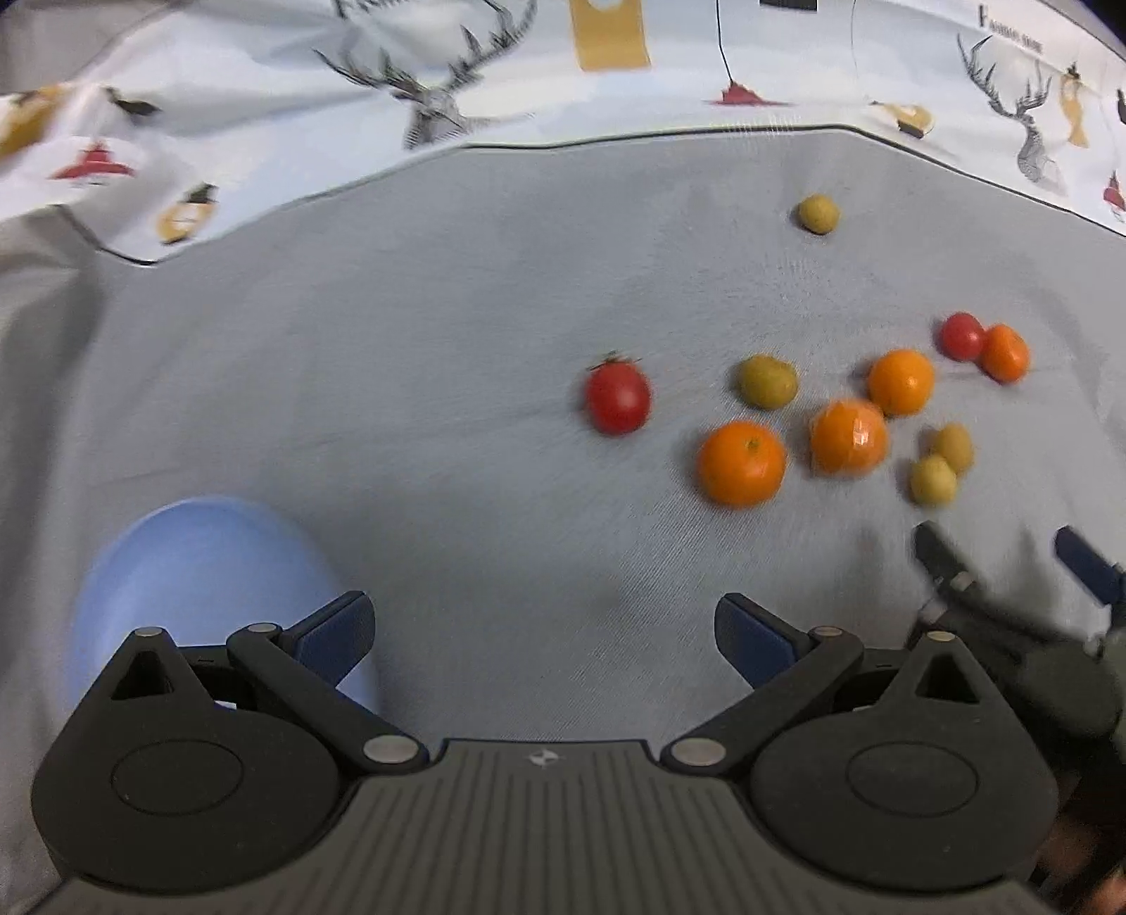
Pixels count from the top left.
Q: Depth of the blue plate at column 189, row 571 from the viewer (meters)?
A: 0.215m
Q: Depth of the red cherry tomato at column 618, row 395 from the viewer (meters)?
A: 0.224m
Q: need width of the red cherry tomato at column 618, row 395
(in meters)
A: 0.032m
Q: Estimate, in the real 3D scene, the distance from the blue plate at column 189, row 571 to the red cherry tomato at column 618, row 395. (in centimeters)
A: 22.7cm
